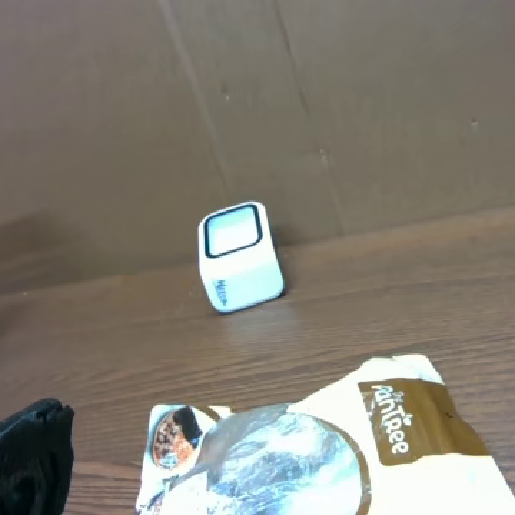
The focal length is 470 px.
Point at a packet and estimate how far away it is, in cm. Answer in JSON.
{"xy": [369, 449], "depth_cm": 27.5}
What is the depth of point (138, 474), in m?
0.360
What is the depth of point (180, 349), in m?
0.508
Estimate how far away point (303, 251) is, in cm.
65.4
